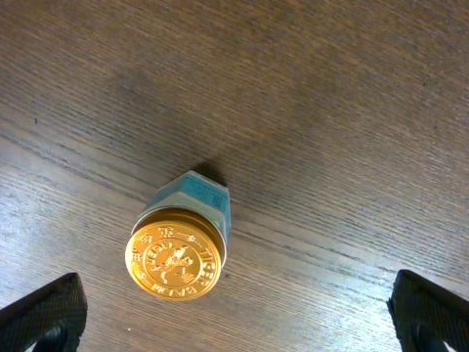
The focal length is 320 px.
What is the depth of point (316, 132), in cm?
15.8
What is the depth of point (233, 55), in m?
0.148
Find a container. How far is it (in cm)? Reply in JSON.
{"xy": [176, 249], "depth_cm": 12.3}
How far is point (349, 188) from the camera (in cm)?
16.6
